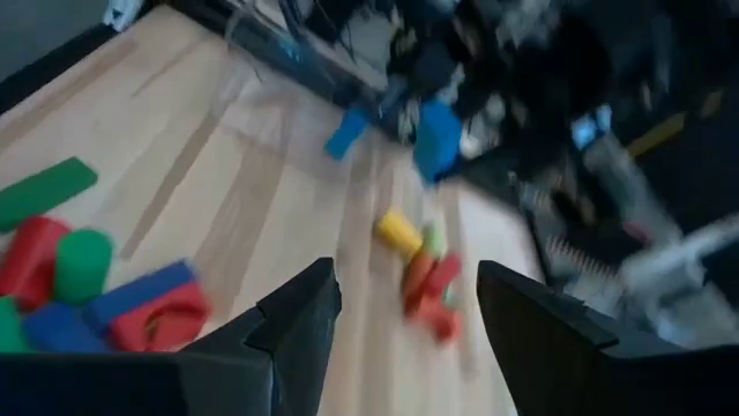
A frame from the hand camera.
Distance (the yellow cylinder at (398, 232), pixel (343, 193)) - 9.0 cm
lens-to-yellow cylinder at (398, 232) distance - 48.3 cm
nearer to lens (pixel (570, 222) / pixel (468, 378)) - pixel (570, 222)
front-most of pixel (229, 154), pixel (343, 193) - pixel (229, 154)
